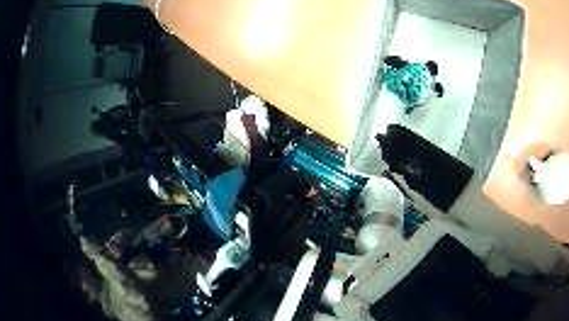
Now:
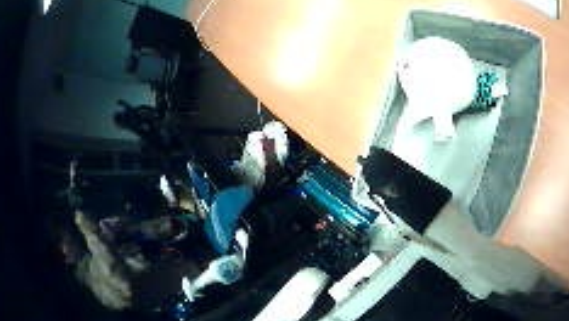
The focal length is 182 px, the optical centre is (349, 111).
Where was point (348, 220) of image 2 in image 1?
[341, 185]
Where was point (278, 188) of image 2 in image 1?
[265, 163]
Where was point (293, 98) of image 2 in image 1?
[272, 75]
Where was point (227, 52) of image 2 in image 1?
[192, 33]
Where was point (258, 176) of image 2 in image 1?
[244, 154]
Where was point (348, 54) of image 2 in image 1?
[325, 22]
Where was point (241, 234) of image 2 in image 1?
[242, 217]
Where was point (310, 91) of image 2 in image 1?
[287, 64]
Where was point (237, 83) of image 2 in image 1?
[204, 63]
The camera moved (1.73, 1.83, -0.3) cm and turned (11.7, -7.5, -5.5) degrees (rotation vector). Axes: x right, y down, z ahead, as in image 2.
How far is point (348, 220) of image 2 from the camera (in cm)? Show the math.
In image 1: (341, 185)
Lens distortion: too large to triangulate
Depth ≈ 47.5 cm
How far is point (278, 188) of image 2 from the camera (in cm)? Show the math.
In image 1: (265, 163)
Lens distortion: too large to triangulate
Depth ≈ 100.3 cm
